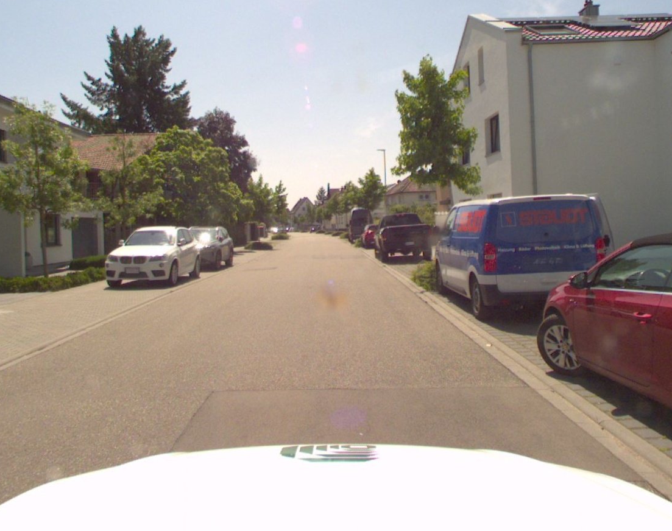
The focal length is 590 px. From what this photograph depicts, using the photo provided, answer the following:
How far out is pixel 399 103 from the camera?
14.7m

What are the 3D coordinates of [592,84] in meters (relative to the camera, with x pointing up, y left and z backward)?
(5.96, -8.51, -19.55)

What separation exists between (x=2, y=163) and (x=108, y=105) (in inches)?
1589

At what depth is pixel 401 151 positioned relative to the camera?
14.3 meters

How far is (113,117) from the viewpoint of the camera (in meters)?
57.2

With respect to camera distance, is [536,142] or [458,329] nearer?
[458,329]

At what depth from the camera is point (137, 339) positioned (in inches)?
334

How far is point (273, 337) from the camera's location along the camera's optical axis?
318 inches

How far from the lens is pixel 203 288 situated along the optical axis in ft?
50.9

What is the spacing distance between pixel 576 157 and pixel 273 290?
1174 centimetres

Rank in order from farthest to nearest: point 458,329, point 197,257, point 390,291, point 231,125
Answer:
point 231,125 > point 197,257 > point 390,291 > point 458,329

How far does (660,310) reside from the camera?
4148 millimetres

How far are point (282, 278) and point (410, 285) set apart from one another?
4.33m

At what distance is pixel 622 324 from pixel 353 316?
5482 millimetres

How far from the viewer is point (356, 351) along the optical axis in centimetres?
723

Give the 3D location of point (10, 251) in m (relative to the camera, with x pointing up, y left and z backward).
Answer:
(0.50, 11.29, -20.09)

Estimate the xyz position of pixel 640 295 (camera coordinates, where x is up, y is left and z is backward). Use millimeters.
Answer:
(-211, -2251, -4495)

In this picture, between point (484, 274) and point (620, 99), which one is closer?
point (484, 274)

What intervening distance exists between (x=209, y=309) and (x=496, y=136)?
15001 millimetres

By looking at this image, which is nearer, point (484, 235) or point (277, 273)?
point (484, 235)

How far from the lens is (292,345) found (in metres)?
7.58

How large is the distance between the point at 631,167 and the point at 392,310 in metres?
13.4

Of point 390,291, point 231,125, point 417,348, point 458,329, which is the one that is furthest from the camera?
point 231,125
